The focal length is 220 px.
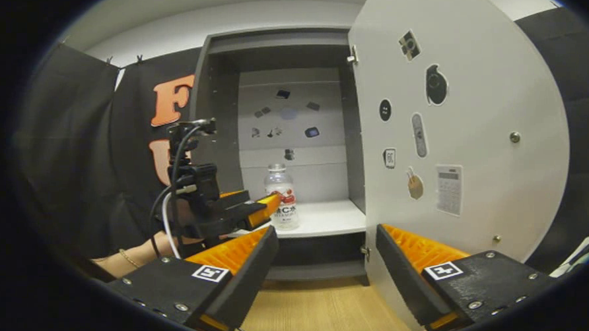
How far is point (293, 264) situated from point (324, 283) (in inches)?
5.14

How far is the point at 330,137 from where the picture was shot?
2.608 feet

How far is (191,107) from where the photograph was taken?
1.444 feet

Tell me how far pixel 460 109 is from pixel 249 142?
73.3 centimetres

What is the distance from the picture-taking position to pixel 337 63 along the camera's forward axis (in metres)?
0.677

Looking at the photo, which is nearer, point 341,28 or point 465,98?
point 465,98

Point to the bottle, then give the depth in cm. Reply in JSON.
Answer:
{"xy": [286, 213], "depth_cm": 51.1}

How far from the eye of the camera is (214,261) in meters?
0.097

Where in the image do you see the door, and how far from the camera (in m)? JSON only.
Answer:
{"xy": [461, 117], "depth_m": 0.131}

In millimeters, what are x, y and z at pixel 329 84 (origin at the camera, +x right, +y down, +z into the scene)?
(135, -367, 773)

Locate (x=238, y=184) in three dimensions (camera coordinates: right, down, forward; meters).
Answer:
(-0.205, 0.082, 0.748)

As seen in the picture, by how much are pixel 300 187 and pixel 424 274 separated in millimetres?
740

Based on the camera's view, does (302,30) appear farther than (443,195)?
Yes

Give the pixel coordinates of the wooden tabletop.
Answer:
(323, 312)

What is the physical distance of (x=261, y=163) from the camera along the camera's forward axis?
2.614ft

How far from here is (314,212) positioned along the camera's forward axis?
2.174 feet

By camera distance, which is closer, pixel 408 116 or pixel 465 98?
pixel 465 98

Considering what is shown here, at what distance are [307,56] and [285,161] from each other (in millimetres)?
438

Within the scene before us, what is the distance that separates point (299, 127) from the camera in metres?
0.786

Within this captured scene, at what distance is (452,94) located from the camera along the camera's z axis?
5.38 inches

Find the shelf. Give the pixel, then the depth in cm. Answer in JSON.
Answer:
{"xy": [323, 217], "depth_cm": 59.9}
